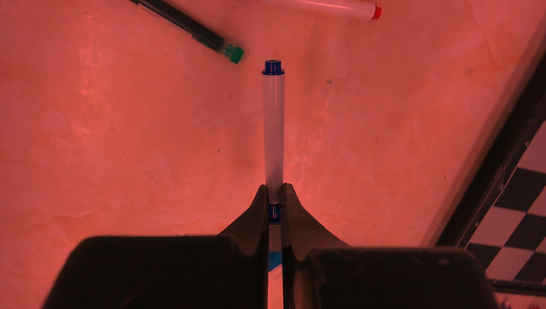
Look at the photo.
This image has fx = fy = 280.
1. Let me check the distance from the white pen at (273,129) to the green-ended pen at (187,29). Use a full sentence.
The actual distance between the white pen at (273,129) and the green-ended pen at (187,29) is close to 79 mm.
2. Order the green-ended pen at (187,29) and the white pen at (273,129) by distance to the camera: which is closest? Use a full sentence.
Between the white pen at (273,129) and the green-ended pen at (187,29), the nearer to the camera turns out to be the white pen.
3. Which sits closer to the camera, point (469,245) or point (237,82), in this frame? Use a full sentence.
Comparing point (469,245) with point (237,82), the nearer to the camera is point (237,82).
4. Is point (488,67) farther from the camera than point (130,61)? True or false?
True.
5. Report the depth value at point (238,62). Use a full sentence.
By my estimate, point (238,62) is 164 mm from the camera.
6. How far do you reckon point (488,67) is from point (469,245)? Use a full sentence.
A string stretched from point (488,67) to point (469,245) would measure 143 mm.
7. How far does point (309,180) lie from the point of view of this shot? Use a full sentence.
In camera coordinates, point (309,180) has a depth of 208 mm.
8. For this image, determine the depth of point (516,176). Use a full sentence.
From the viewpoint of this photo, point (516,176) is 207 mm away.
